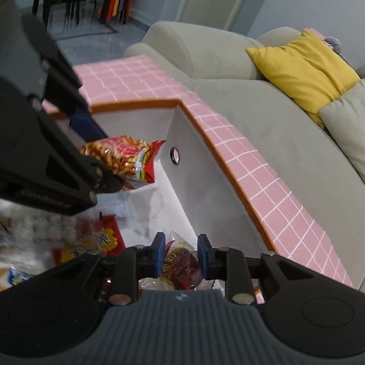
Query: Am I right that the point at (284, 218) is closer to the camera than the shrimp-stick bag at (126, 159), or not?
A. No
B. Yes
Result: A
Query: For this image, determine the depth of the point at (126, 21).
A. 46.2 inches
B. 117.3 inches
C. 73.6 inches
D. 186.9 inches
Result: C
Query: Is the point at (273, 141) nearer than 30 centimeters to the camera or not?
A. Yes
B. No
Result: B
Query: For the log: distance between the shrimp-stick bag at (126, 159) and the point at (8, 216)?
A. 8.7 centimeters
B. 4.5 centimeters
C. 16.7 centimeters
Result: C
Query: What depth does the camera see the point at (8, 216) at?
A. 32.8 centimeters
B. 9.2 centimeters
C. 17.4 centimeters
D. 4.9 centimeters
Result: C
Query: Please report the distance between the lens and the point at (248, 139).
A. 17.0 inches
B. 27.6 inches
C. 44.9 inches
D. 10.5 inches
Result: A
